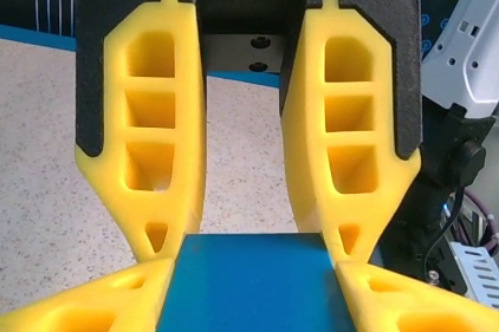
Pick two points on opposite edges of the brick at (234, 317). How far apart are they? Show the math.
Physical size: about 3.0 cm
Opposite edges: (161, 317), (350, 317)
Size in the image = 350 - 161 = 189 px
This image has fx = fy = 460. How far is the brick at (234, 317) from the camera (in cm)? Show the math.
Depth = focal length * physical size / size in the image = 460 * 3.0 / 189 = 7.3 cm
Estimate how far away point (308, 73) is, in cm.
10.1
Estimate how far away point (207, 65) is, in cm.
15.5
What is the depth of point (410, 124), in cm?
10.1
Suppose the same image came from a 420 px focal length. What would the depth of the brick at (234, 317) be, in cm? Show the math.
Depth = focal length * physical size / size in the image = 420 * 3.0 / 189 = 6.7 cm
